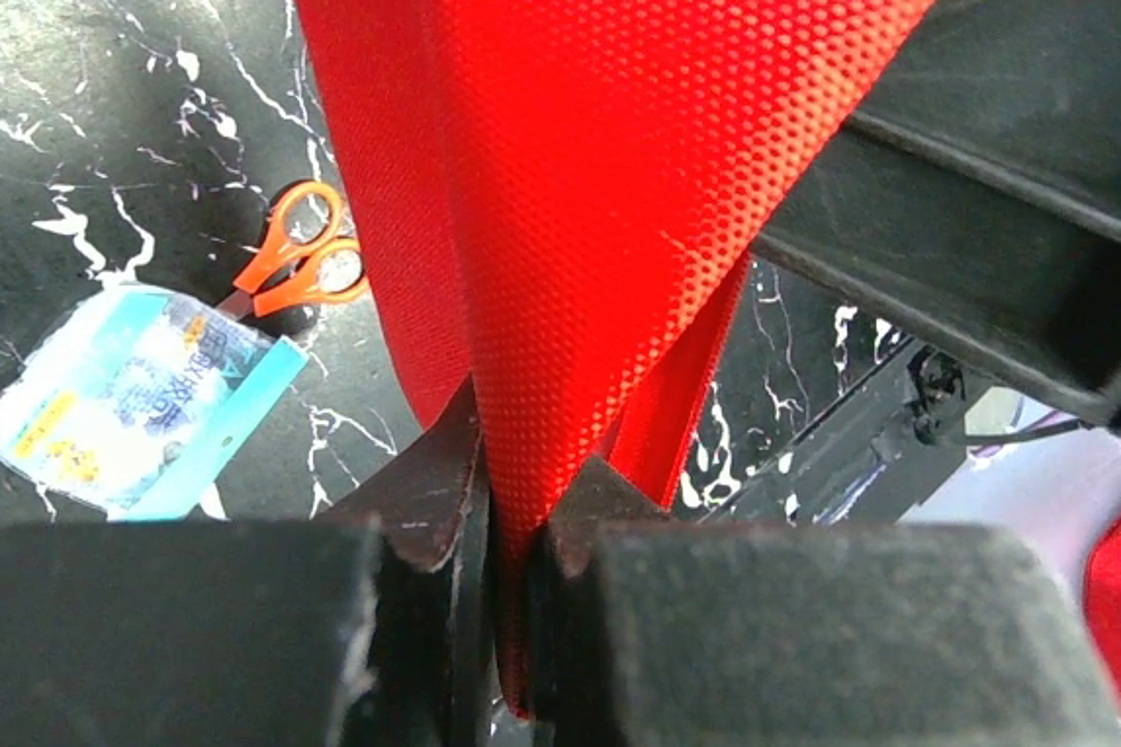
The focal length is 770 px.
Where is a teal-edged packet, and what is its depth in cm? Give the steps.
Position in the image: (126, 413)
Edge pixels: (59, 491), (204, 306)
Apparent span = √((204 - 59)² + (491 - 306)²) = 235 px
Actual span ≈ 7.0 cm
Depth = focal length × actual span / apparent span = 770 × 7.0 / 235 = 22.9 cm
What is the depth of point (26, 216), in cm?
22.5
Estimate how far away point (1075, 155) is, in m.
0.099
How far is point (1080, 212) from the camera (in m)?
0.097
